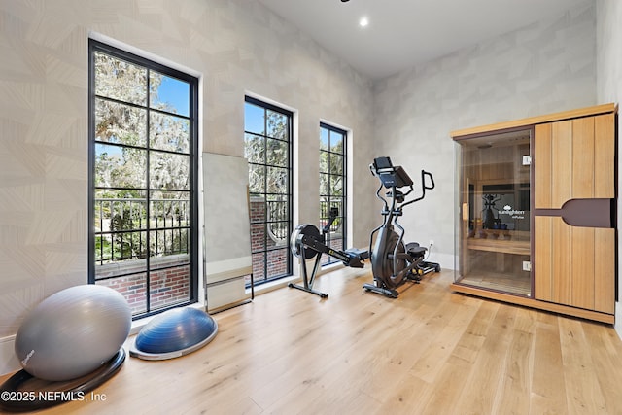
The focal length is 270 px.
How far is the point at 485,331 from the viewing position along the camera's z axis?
2.43 m

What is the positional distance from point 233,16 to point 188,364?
3.64 meters

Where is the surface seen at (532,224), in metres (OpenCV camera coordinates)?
(2.48, 0.19, 2.98)

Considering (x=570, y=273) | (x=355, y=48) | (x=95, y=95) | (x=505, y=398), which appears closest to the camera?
(x=505, y=398)

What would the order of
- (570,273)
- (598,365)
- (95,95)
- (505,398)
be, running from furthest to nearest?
(570,273)
(95,95)
(598,365)
(505,398)

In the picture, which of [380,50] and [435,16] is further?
[380,50]

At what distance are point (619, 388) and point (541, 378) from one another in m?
0.42

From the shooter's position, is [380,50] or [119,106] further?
[380,50]

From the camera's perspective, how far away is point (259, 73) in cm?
345

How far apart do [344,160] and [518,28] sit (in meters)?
3.29

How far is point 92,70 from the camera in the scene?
2291mm

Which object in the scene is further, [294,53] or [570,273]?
[294,53]

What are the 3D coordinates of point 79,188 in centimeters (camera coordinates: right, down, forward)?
(-184, -15, 211)

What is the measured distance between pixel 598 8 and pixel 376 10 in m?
2.72

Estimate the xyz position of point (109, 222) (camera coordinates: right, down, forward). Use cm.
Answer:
(-180, 13, 238)

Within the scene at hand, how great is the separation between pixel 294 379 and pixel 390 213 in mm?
2341

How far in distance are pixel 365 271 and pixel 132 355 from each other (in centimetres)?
342

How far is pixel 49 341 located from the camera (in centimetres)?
159

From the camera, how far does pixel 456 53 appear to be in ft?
15.2

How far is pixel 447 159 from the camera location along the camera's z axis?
4727 mm

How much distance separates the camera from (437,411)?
1.50 meters

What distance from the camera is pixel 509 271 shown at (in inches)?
132

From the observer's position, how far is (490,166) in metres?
3.48
